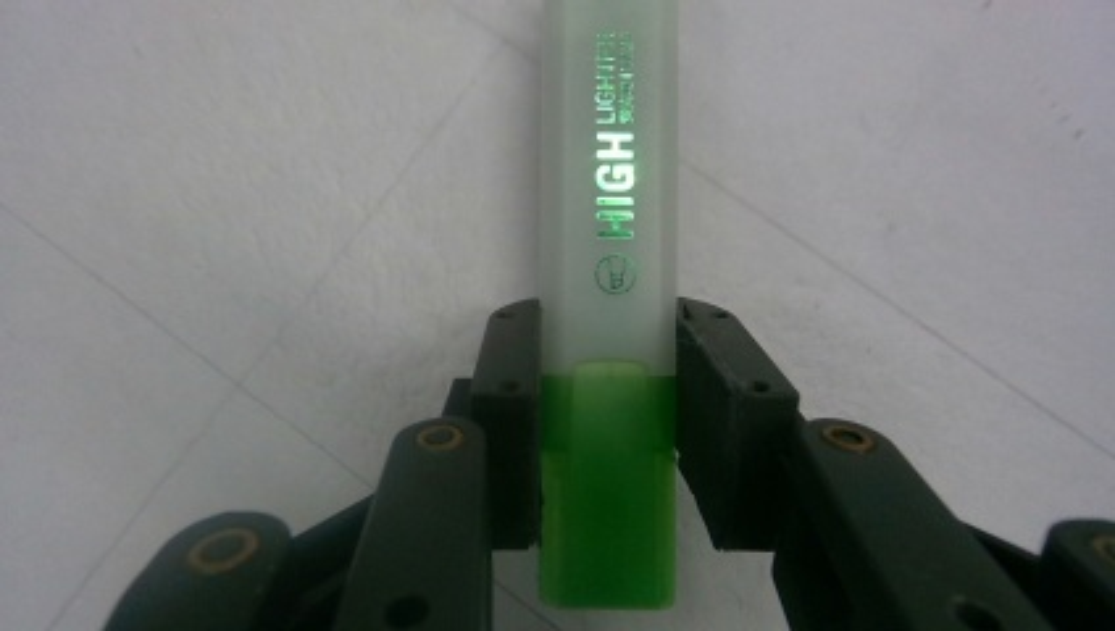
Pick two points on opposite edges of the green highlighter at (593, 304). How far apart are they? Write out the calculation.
Physical span ≈ 2.1 cm
Opposite edges: (539, 304), (673, 305)
Apparent span = √((673 - 539)² + (305 - 304)²) = 134 px
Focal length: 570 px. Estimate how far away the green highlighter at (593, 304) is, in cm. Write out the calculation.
Distance = focal length · physical span / apparent span = 570 · 2.1 / 134 = 8.9 cm
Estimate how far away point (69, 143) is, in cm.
12.3
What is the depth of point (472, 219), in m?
0.123
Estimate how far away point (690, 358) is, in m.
0.085
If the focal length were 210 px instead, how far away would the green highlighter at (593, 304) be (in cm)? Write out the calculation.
Distance = focal length · physical span / apparent span = 210 · 2.1 / 134 = 3.3 cm
